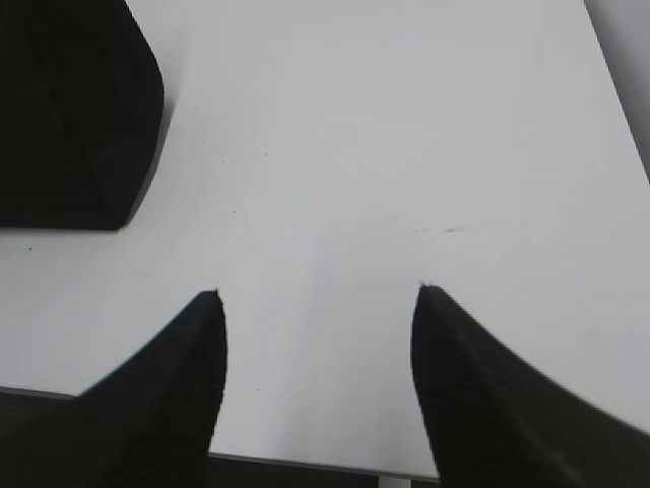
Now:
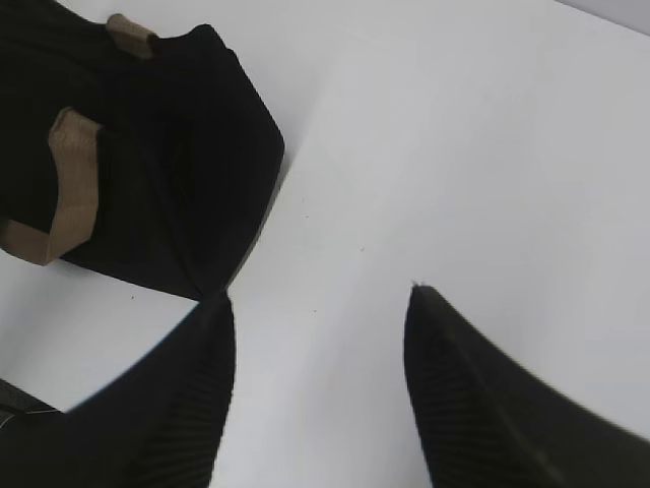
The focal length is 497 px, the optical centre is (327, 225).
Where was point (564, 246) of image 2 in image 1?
[441, 107]
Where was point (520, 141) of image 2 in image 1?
[376, 45]
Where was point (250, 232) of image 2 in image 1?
[145, 152]
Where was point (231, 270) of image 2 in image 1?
[132, 188]
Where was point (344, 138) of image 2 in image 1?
[221, 72]
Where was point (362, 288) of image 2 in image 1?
[274, 180]
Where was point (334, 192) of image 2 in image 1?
[224, 113]
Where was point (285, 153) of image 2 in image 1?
[166, 94]
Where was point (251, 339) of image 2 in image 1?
[171, 251]
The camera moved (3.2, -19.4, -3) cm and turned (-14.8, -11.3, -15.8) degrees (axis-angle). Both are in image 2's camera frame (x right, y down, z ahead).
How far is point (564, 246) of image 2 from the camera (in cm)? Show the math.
Same point in image 1: (441, 107)
Lens distortion: small
Corrected for the turn = (441, 107) rotated by (14.8, 11.3, 15.8) degrees = (621, 3)
Parallax in y = 3 - 246 = -243 px
Pixels from centre = 3 - 225 = -222 px
Depth = (focal length * move down - pixels from centre * move ahead) / parallax = (497 * (-19.4) - (-222) * (-3)) / (-243) = (-9641.8 - 666) / (-243) = -10307.8 / (-243) = 42.4 cm
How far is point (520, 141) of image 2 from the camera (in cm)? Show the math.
Same point in image 1: (376, 45)
Lens distortion: small
Corrected for the turn = (376, 45) rotated by (14.8, 11.3, 15.8) degrees = (570, -93)
Parallax in y = -93 - 141 = -234 px
Pixels from centre = -93 - 225 = -318 px
Depth = (focal length * move down - pixels from centre * move ahead) / parallax = (497 * (-19.4) - (-318) * (-3)) / (-234) = (-9641.8 - 954) / (-234) = -10595.8 / (-234) = 45.3 cm
